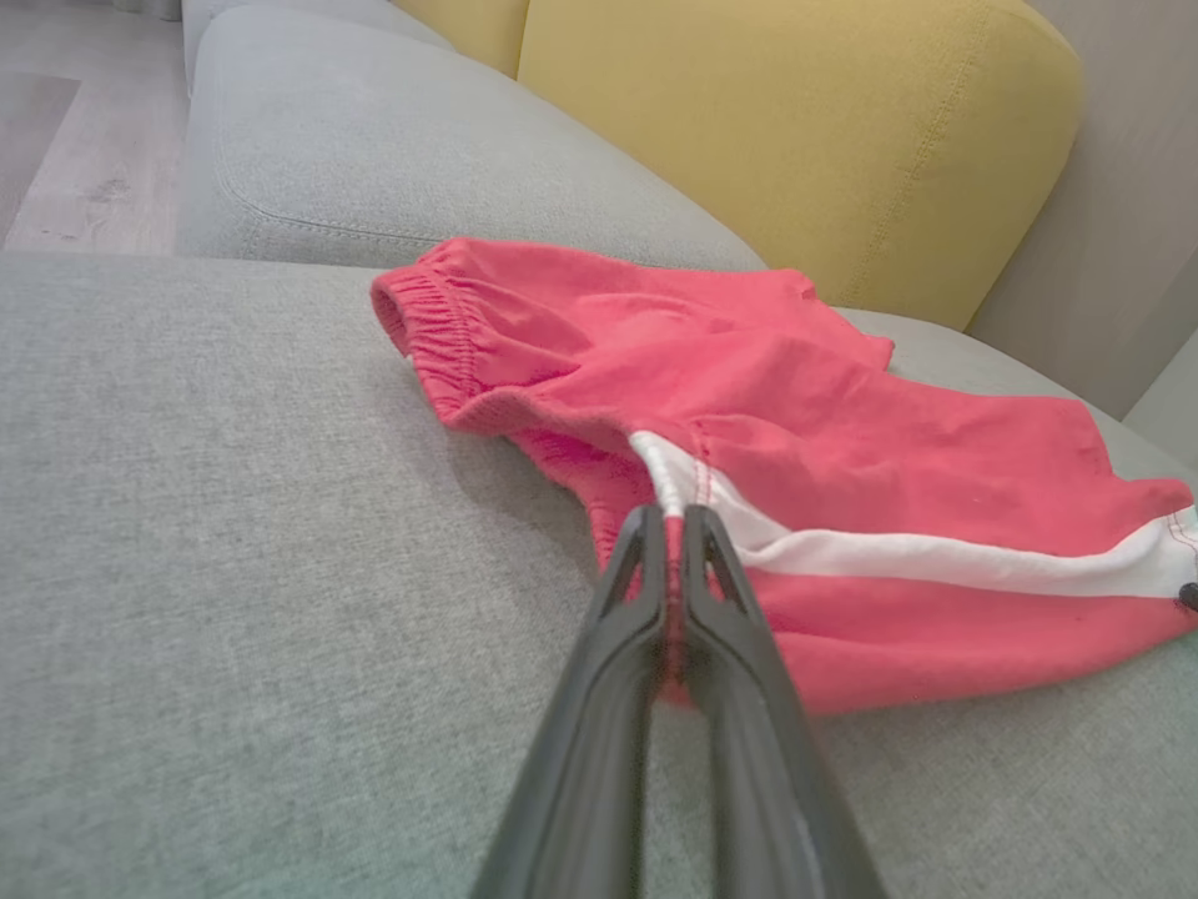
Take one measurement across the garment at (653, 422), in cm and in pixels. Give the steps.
Actual size ≈ 30.6 cm
Opposite edges: (372, 293), (1145, 649)
Size in the image = √((1145 − 372)² + (649 − 293)²) = 851 px
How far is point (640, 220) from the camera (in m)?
0.61
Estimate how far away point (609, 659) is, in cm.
7.3
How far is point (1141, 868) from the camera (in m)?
0.16
